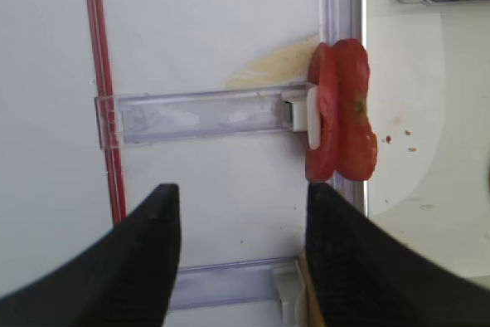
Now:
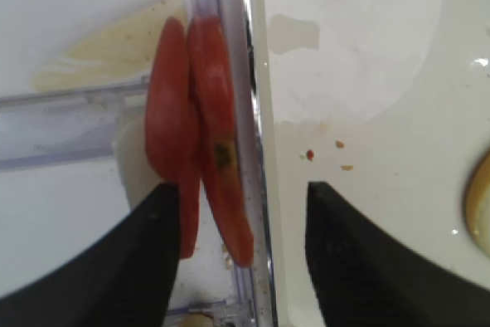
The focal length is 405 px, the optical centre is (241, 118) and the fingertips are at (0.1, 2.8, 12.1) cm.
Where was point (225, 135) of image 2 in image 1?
[363, 95]
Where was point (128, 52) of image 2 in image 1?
[283, 68]
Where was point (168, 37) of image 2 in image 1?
[326, 49]
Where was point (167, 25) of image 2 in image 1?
[322, 45]
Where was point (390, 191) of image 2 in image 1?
[442, 168]
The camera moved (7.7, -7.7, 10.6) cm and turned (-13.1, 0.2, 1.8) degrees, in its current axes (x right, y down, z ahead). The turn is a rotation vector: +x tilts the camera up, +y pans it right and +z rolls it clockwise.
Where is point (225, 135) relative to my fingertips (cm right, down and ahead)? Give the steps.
Match in image 1: (363, 95)
Lens distortion: small
Without the rotation = (363, 95) rotated by (13.1, -0.2, -1.8) degrees = (364, -5)
Disparity in y = -5 - 135 = -140 px
Pixels from centre = -5 - 118 = -123 px
Depth = (focal length × move down - pixels from centre × move ahead) / disparity = (405 × (-7.7) - (-123) × 10.6) / (-140) = (-3118.5 - (-1303.8)) / (-140) = -1814.7 / (-140) = 13.0 cm
Right of the camera = (x - centre x) × depth / focal length = (225 - 241) × 13.0 / 405 = -0.5 cm
Down from the camera = (y - centre y) × depth / focal length = (135 - 118) × 13.0 / 405 = 0.5 cm
Offset = (right, down, depth) - fingertips = (-0.5, 0.5, 13.0) - (0.1, 2.8, 12.1) = (-0.6, -2.3, 0.9) cm
Between the fingers? no
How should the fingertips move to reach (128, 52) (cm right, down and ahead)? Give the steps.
Match in image 1: (283, 68)
Lens distortion: small
Without the rotation = (283, 68) rotated by (13.1, -0.2, -1.8) degrees = (281, -32)
Disparity in x = 281 - 128 = 153 px
Pixels from centre = 281 - 241 = 40 px
Depth = (focal length × move right - pixels from centre × move ahead) / disparity = (405 × 7.7 - 40 × 10.6) / 153 = (3118.5 - 424) / 153 = 2694.5 / 153 = 17.6 cm
Right of the camera = (x - centre x) × depth / focal length = (128 - 241) × 17.6 / 405 = -4.9 cm
Down from the camera = (y - centre y) × depth / focal length = (52 - 118) × 17.6 / 405 = -2.9 cm
Offset = (right, down, depth) - fingertips = (-4.9, -2.9, 17.6) - (0.1, 2.8, 12.1) = (-5.0, -5.7, 5.5) cm
Between the fingers? no
